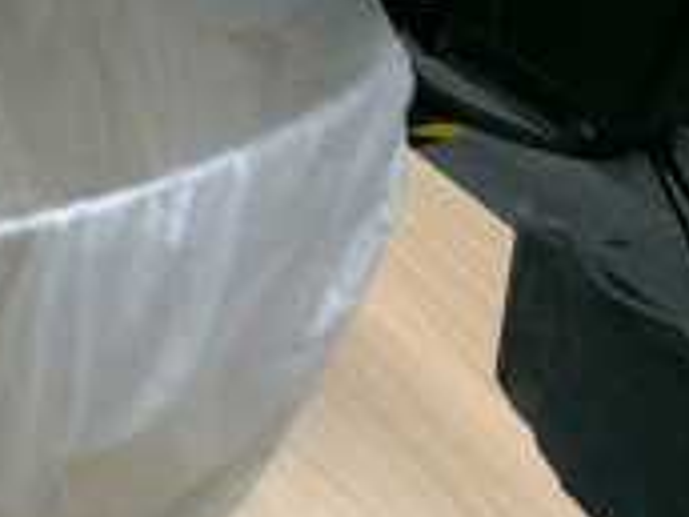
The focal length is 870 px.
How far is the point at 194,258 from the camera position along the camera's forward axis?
0.19 metres

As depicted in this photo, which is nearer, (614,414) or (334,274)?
(614,414)

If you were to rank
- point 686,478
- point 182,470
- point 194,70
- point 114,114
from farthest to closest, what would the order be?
1. point 114,114
2. point 194,70
3. point 182,470
4. point 686,478

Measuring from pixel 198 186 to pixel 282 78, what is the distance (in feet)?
0.32

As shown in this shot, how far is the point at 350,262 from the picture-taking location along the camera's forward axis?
0.817 ft

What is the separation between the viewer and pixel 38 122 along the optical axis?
1.171 feet

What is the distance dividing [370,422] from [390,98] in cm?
26.1

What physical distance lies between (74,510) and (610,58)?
170.4 centimetres

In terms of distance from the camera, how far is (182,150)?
338 millimetres

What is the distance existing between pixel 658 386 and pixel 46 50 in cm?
30.8

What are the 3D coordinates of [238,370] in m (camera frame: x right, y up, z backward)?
(-0.027, -0.028, -0.218)

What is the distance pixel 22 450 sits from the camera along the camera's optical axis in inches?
7.64

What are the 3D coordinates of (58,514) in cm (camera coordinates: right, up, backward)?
(-7.3, -6.6, -21.6)

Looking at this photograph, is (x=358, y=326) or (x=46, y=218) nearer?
(x=46, y=218)

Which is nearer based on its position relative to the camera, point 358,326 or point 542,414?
point 542,414

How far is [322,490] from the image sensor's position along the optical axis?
426 millimetres

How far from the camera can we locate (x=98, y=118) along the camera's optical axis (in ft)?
1.17

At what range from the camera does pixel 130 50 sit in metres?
0.33

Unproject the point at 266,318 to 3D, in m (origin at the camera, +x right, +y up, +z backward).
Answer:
(-0.020, -0.015, -0.221)

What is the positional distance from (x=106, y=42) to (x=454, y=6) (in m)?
1.62

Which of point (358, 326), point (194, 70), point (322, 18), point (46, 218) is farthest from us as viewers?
point (358, 326)

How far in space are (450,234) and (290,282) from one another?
1.245ft

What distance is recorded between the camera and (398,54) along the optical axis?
246mm
